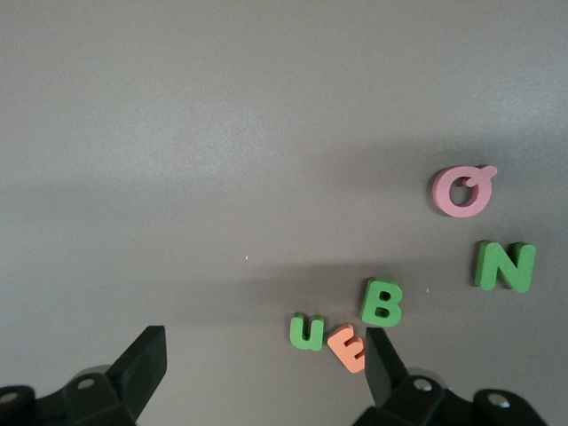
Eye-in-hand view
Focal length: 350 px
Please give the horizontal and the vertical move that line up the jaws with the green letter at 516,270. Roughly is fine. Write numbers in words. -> right one hundred fifty-four millimetres, then up twenty-four millimetres
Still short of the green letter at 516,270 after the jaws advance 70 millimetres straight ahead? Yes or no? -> no
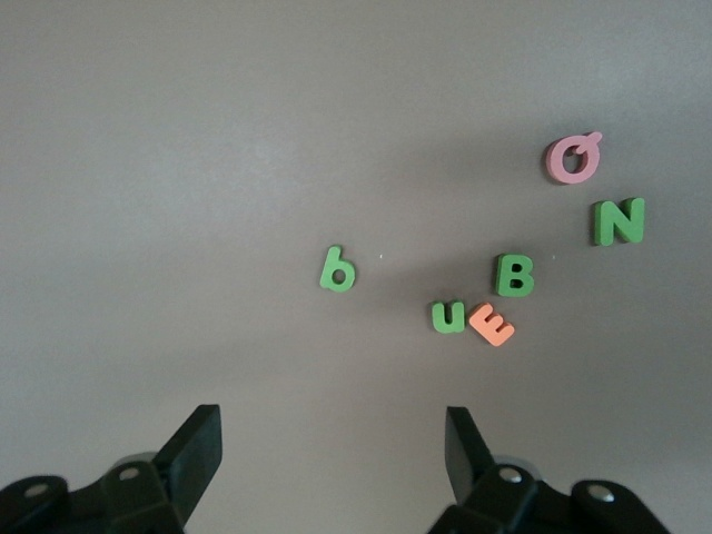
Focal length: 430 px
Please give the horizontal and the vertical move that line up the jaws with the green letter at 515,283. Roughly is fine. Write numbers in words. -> right one hundred twenty-seven millimetres, then up forty millimetres
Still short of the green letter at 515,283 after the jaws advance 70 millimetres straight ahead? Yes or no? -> yes
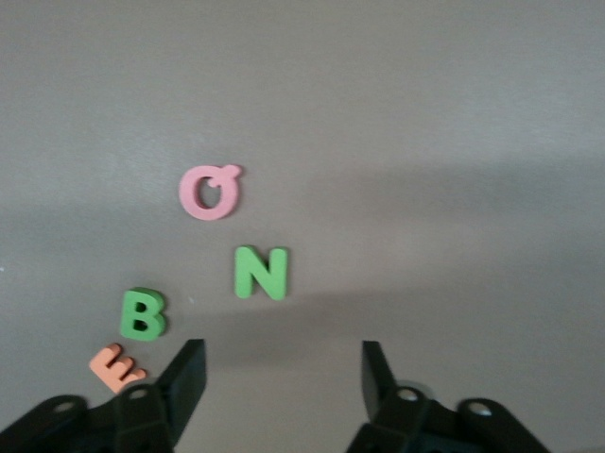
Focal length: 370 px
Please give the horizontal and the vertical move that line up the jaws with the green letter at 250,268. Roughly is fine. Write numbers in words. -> left twenty-two millimetres, then up thirty-five millimetres
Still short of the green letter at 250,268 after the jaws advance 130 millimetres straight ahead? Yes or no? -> no
